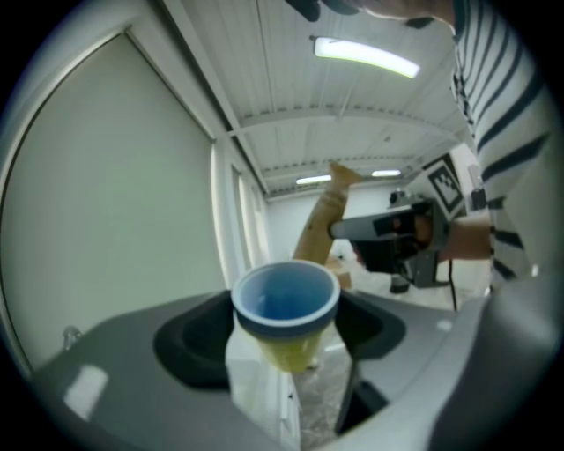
The spot at (272, 211) lies at roughly 15 feet from the camera.
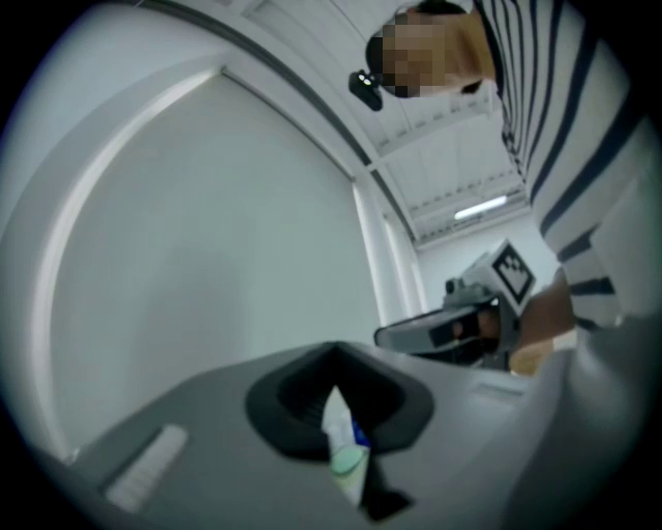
The spot at (400, 316) lies at roughly 4 feet from the camera.
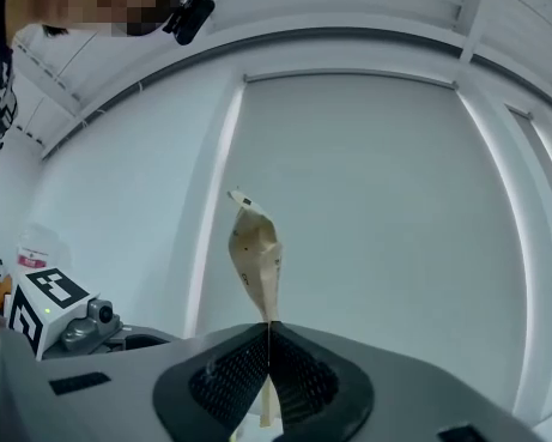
The spot at (400, 236) lies at roughly 2 feet from the camera.
